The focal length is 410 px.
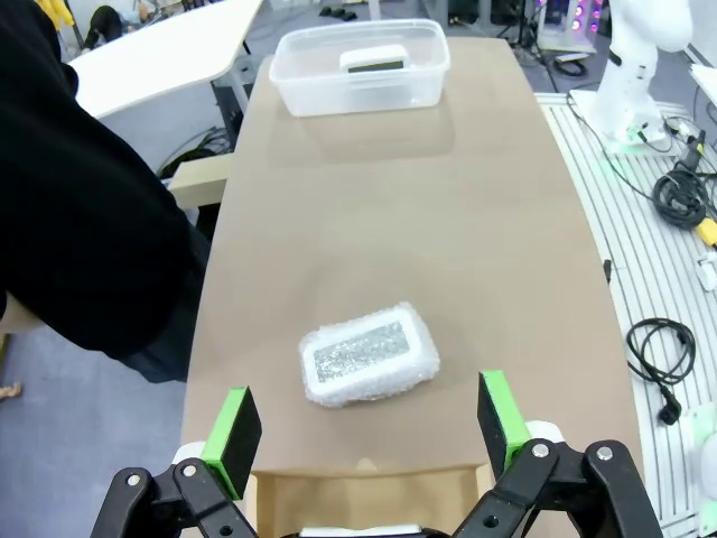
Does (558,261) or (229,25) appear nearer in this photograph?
(558,261)

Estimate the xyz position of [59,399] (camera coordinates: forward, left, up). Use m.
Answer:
(1.526, 1.471, -0.602)

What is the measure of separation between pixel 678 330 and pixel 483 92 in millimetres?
595

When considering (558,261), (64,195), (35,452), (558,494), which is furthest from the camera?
(35,452)

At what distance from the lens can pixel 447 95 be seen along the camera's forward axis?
73.9 cm

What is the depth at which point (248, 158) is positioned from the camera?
0.71 meters

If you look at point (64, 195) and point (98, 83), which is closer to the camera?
point (64, 195)

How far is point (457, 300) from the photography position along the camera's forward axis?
0.53 metres

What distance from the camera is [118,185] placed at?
21.10 inches

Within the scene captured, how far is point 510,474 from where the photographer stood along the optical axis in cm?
8.9

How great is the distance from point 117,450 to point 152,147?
66.50 inches

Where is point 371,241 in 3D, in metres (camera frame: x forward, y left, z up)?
(0.592, -0.013, 0.050)

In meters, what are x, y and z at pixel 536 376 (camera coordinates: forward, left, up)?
(0.470, -0.218, -0.126)

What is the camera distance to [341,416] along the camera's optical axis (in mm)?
476

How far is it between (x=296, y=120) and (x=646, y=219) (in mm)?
754

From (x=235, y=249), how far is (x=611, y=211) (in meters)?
0.73

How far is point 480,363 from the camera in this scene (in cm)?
48.8

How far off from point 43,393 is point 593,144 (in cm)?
246.0

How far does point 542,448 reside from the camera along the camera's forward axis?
9.6cm

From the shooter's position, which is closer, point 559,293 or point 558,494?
point 558,494

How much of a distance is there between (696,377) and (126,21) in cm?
498.1

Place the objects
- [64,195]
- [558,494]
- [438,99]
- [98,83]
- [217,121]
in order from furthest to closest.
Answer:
[217,121], [98,83], [438,99], [64,195], [558,494]

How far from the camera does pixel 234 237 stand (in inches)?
24.68
